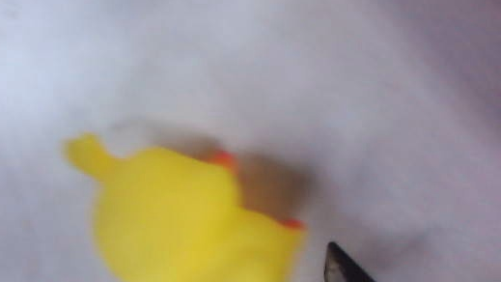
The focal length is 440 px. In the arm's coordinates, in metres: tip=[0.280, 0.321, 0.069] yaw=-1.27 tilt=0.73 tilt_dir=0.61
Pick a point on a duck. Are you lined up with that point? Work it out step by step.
Duck: at (181, 231)
Where the gripper would land if it went straight down: (159, 248)
Error right in the image ≈ 0.005 m
Error up in the image ≈ 0.004 m
Image right, in the arm's axes = (cos(yaw), sin(yaw)) = (cos(-1.27), sin(-1.27)) = (0.296, -0.955)
Image up, in the arm's axes = (-sin(yaw), cos(yaw)) = (0.955, 0.296)
Move = error right × image right + error up × image up = 0.005 × (0.296, -0.955) + 0.004 × (0.955, 0.296) = (0.005, -0.004) m
Goal = tip + move = (0.280, 0.321) + (0.005, -0.004) = (0.285, 0.317) m
Distance to move = √(0.005² + (-0.004)²) = 0.006 m
Lined up (within 0.02 m)? 0.006 < 0.02, so yes
